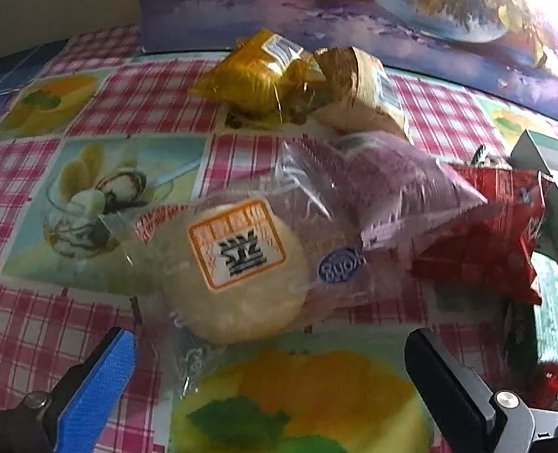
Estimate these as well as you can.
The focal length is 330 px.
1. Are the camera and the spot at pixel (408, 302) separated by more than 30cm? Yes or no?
no
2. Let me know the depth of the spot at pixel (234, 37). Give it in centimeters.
29.1
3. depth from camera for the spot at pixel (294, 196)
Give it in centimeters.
12.4
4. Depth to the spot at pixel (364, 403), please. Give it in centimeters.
12.1
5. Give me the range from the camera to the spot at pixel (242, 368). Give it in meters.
0.128
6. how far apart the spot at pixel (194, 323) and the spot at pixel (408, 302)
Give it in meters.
0.103
